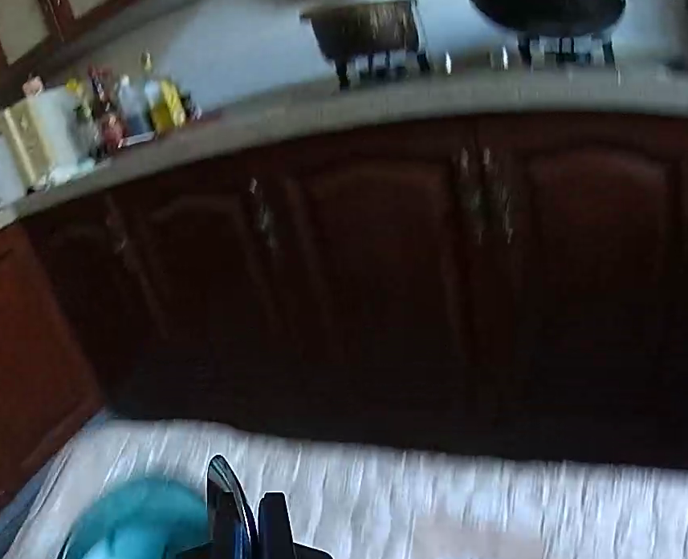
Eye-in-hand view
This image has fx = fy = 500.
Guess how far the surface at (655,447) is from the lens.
86.6 cm
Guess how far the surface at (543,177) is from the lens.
75.2 cm
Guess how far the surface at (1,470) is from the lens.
104.4 cm
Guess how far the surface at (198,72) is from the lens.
142.6 cm
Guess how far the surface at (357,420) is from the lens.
112.9 cm
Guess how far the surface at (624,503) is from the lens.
27.6 cm
